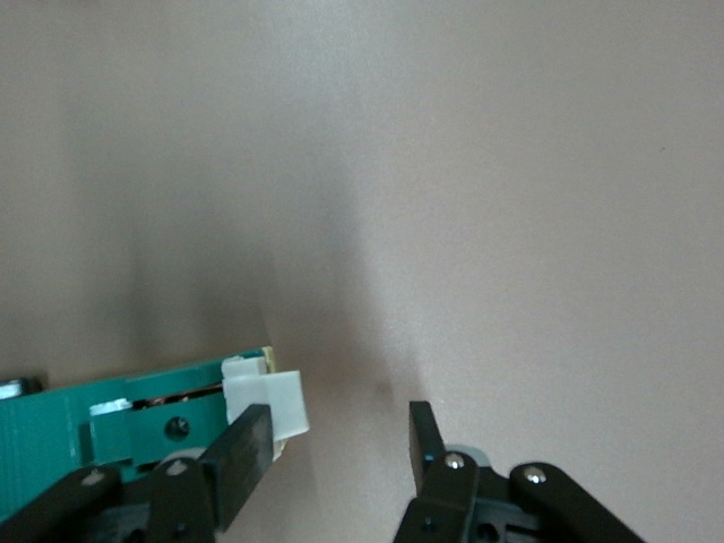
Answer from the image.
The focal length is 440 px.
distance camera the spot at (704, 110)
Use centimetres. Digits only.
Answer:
23.5
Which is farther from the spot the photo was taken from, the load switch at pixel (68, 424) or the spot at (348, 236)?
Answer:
spot at (348, 236)
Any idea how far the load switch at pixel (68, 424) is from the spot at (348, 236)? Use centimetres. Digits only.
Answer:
13.8
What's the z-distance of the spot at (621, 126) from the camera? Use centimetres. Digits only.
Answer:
23.0
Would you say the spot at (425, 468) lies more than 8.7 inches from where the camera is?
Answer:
No.
